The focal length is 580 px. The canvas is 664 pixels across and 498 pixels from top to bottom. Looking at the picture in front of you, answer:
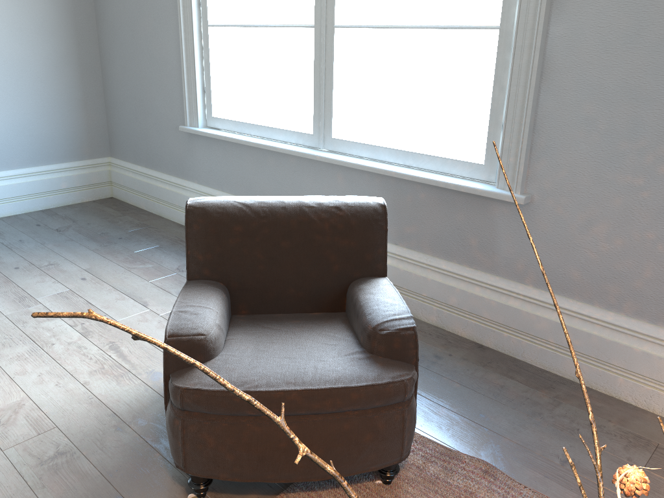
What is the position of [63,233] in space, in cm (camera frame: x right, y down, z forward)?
(-198, -9, 424)

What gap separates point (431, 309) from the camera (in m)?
2.99

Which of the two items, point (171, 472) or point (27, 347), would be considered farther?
point (27, 347)

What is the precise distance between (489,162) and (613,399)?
1152mm

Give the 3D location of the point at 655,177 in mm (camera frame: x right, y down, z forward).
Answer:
(1216, -253, 2163)

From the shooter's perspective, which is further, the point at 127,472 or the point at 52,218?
the point at 52,218

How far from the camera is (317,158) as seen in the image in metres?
3.27

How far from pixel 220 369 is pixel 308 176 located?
1898 mm

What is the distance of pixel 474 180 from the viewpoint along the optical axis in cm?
274

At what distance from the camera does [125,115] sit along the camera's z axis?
4787 millimetres

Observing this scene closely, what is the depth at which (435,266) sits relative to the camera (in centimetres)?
293

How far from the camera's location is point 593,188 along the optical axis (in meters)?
2.33

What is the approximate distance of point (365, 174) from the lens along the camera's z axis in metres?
3.14

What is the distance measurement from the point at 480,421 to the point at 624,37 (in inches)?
60.8

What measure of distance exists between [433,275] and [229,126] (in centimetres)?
183

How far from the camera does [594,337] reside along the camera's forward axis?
2.42m

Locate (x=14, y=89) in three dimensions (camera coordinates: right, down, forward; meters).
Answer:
(-2.45, -1.20, 4.44)

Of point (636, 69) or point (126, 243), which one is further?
point (126, 243)

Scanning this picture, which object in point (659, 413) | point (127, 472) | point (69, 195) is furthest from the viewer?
point (69, 195)

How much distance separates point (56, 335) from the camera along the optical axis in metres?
2.81

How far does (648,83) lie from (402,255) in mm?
1394

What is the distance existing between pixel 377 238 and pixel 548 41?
1.05m

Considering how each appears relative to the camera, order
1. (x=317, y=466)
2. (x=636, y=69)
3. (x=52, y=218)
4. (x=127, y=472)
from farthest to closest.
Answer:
(x=52, y=218)
(x=636, y=69)
(x=127, y=472)
(x=317, y=466)
